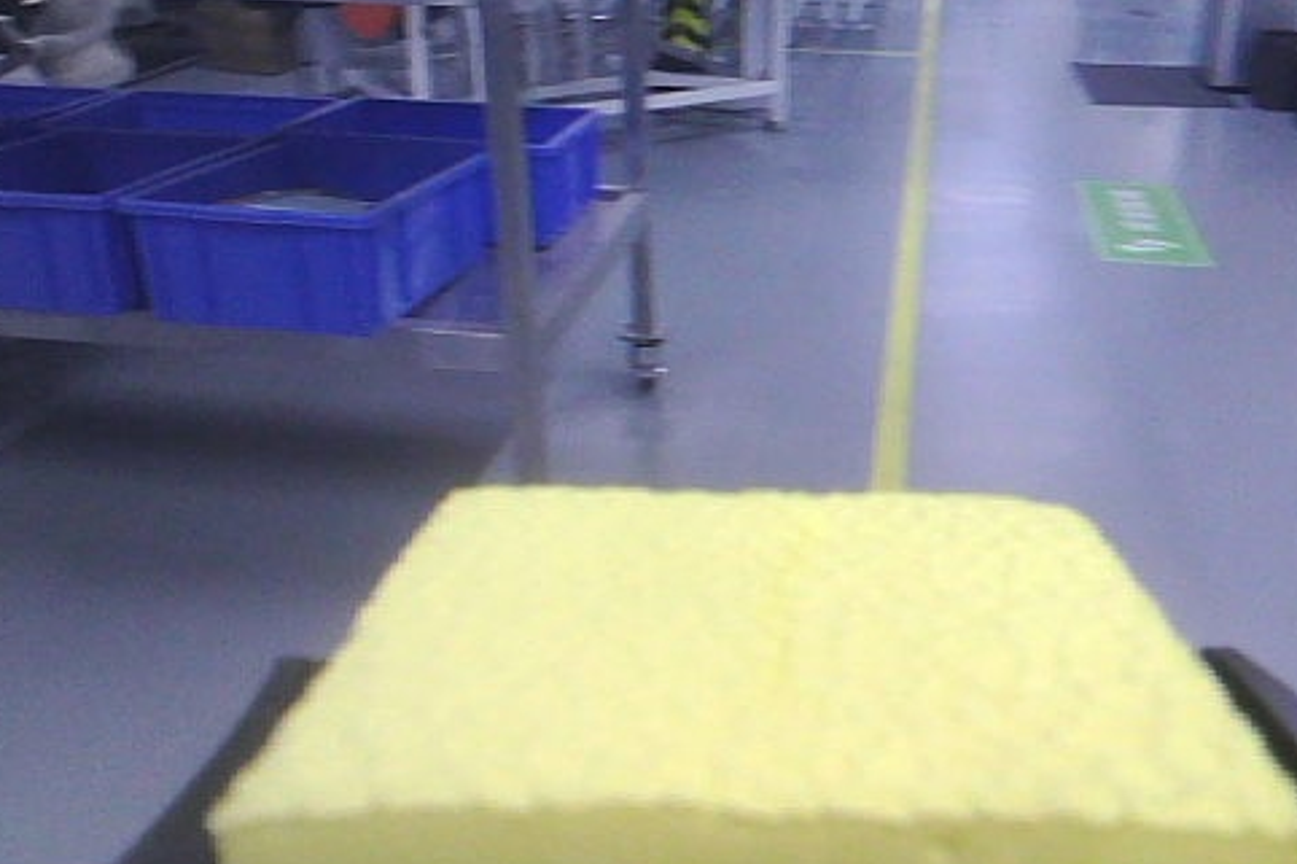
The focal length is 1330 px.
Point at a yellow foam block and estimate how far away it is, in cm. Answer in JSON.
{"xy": [770, 752], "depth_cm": 7.4}
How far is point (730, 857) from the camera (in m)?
0.070
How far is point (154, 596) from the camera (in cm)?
186.6
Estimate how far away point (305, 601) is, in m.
1.853
